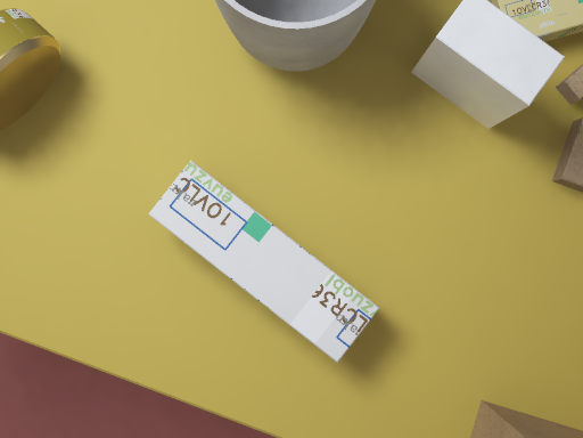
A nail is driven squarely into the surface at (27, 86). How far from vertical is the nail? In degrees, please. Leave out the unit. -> 90
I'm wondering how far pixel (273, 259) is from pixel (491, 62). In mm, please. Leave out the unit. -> 178
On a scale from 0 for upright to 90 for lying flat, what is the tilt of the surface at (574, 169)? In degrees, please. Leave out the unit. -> 90
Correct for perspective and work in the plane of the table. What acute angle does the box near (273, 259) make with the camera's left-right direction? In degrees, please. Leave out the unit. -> 38
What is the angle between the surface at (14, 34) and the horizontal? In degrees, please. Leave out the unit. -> 41
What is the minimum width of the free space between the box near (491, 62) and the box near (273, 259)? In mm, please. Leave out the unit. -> 145
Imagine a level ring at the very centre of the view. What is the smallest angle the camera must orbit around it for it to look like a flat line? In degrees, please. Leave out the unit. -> 88
